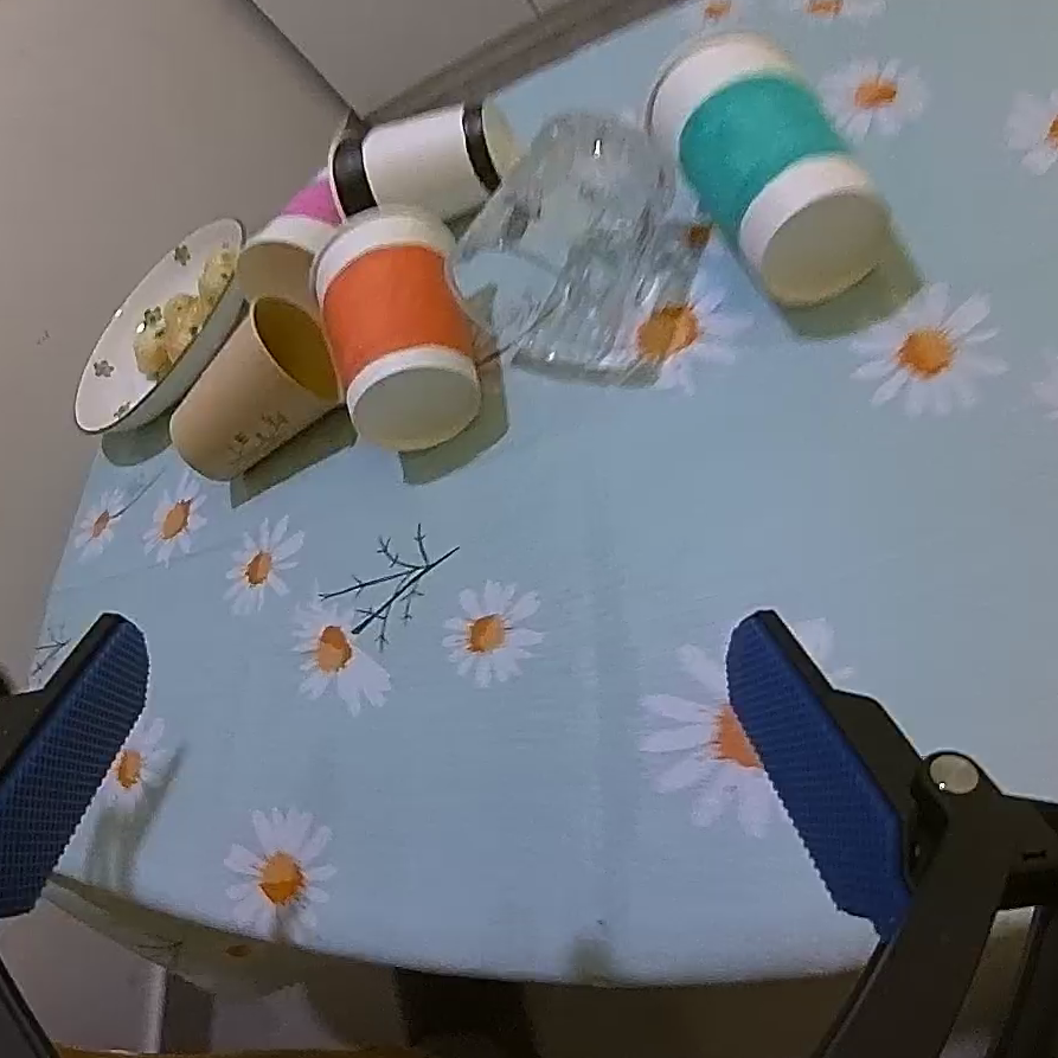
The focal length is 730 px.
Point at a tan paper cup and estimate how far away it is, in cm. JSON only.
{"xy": [265, 382], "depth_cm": 34.4}
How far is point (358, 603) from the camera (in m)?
0.301
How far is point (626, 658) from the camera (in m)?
0.217
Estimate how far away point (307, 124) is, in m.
1.545
